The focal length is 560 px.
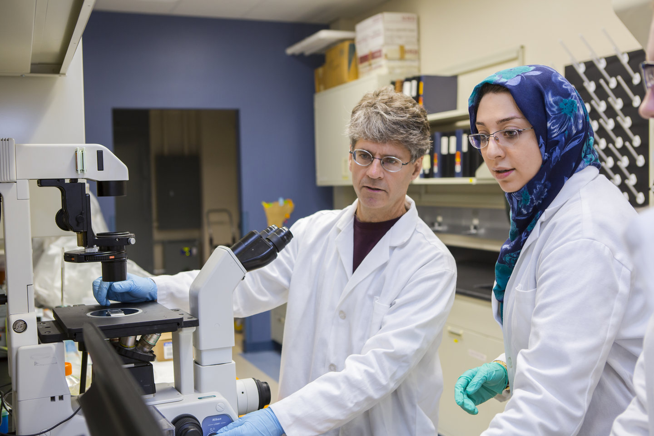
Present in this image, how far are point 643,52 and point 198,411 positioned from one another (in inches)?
91.3

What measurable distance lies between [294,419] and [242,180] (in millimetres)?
3687

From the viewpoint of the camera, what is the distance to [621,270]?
0.87 meters

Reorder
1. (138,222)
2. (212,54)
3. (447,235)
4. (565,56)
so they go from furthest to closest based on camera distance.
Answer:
(138,222) > (212,54) > (447,235) > (565,56)

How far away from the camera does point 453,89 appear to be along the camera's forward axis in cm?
356

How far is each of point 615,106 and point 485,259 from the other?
1356 mm

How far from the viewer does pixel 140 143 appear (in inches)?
251

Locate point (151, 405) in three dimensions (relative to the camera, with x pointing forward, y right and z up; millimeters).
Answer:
(972, -305, -326)

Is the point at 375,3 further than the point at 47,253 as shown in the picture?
Yes

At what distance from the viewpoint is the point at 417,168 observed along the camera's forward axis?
149 cm

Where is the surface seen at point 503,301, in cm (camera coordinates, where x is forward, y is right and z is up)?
(122, 39, -18)

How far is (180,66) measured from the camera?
443 cm

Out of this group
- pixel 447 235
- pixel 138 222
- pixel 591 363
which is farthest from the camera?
pixel 138 222

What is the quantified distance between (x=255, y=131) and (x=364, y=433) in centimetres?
364

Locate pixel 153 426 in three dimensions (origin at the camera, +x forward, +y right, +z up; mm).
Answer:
(486, -151, -182)

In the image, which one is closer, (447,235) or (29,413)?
(29,413)

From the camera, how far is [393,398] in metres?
1.33

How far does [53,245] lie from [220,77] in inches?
77.0

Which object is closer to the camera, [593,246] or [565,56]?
[593,246]

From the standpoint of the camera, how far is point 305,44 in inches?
173

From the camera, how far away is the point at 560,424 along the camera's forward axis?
34.9 inches

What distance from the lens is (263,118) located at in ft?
15.5

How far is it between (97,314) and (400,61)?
3225 mm
